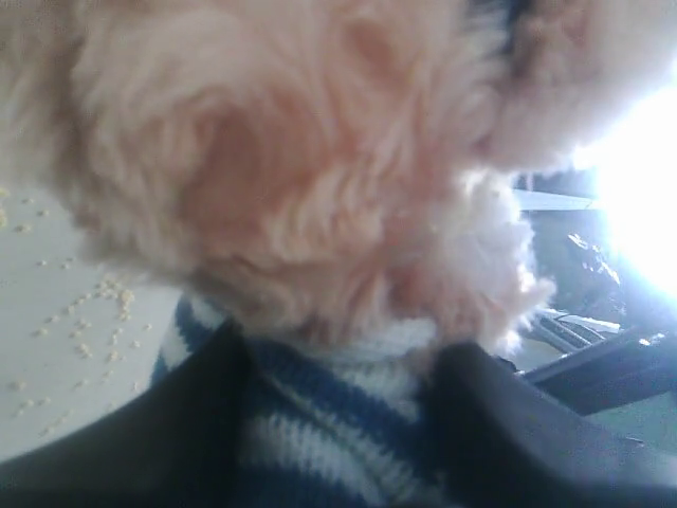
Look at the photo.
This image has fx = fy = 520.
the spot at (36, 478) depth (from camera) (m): 0.056
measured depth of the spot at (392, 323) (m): 0.087
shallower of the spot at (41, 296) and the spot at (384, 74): spot at (384, 74)
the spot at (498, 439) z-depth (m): 0.070
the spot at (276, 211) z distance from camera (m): 0.079
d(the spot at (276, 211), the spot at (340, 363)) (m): 0.028
